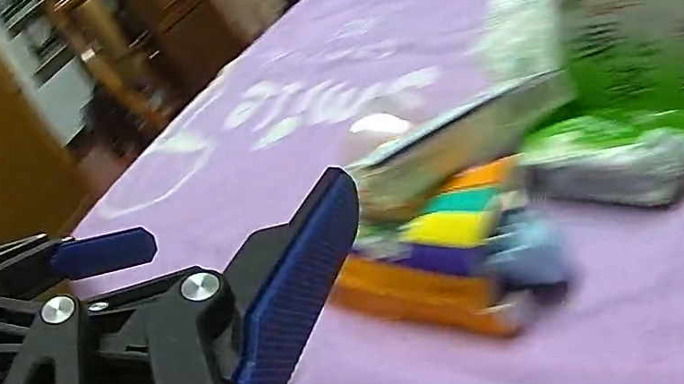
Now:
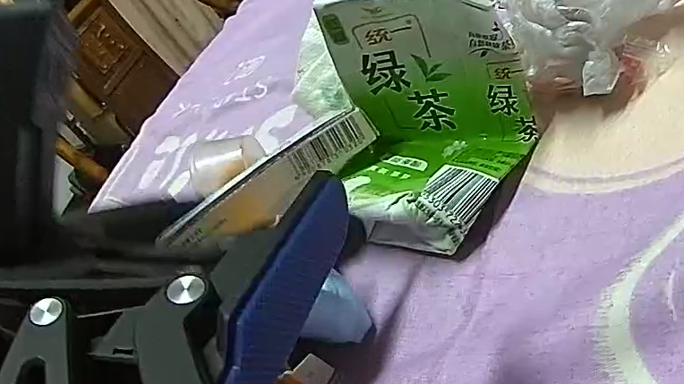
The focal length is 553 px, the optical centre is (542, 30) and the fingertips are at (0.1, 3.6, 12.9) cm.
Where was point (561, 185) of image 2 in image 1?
out of view
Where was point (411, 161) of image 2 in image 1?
[612, 124]
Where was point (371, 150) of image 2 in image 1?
[559, 113]
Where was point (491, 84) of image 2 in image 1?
out of view
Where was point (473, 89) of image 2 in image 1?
[670, 69]
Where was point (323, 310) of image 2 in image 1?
[530, 255]
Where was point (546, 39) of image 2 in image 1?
out of view
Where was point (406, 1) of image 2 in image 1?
out of view
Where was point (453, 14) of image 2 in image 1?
[676, 1]
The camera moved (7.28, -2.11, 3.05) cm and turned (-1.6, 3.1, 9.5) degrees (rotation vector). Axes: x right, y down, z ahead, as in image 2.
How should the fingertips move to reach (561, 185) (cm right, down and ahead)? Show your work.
Same point in image 1: out of view, so can't triangulate
Depth ≈ 17.6 cm
Right of the camera ≈ 0.6 cm
Down from the camera ≈ 5.1 cm
Offset = (right, down, depth) - fingertips = (0.6, 5.1, 17.6) - (0.1, 3.6, 12.9) = (0.5, 1.5, 4.7) cm
Between the fingers? no
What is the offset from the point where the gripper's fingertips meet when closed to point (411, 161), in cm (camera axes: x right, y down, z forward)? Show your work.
Same point in image 1: (612, 124)
Lens distortion: small
Without the rotation = (612, 124) rotated by (1.6, -3.1, -9.5) degrees = (595, 98)
Parallax in x = 595 - 411 = 184 px
Pixels from centre = 595 - 542 = 53 px
Depth = (focal length * move right - pixels from centre * move ahead) / parallax = (553 * 7.28 - 53 * 3.05) / 184 = (4025.84 - 161.65) / 184 = 3864.19 / 184 = 21.0 cm
Right of the camera ≈ -5.2 cm
Down from the camera ≈ 5.2 cm
Offset = (right, down, depth) - fingertips = (-5.2, 5.2, 21.0) - (0.1, 3.6, 12.9) = (-5.3, 1.6, 8.1) cm
Between the fingers? no
